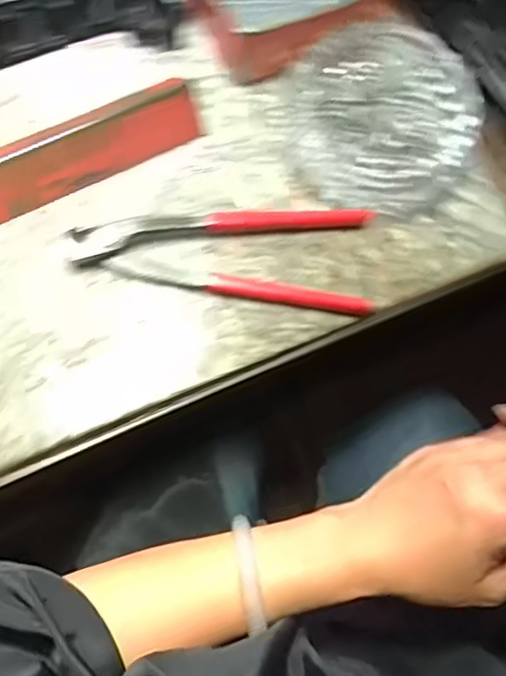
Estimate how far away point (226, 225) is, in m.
0.371
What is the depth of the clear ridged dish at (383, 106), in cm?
38.9
